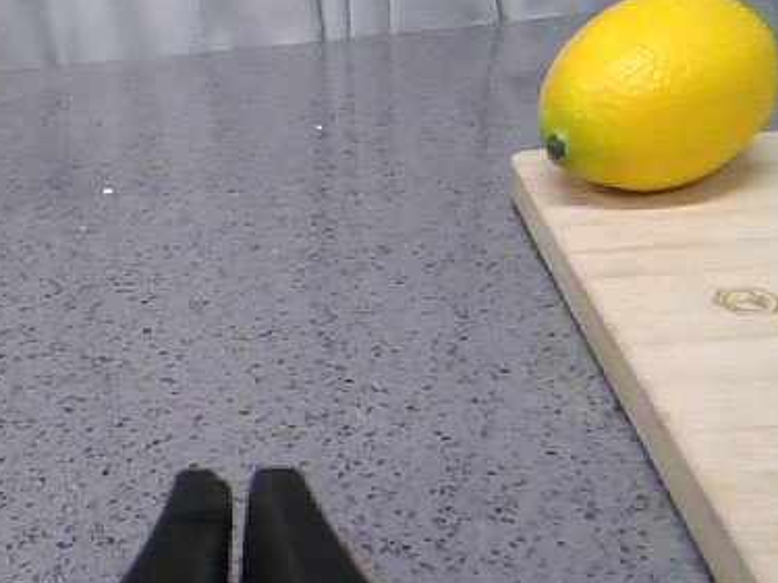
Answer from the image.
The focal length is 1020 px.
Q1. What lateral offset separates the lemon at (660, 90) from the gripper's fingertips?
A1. 14.0 centimetres to the right, roughly.

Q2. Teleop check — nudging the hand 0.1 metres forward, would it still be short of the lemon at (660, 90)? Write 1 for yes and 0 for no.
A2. 1

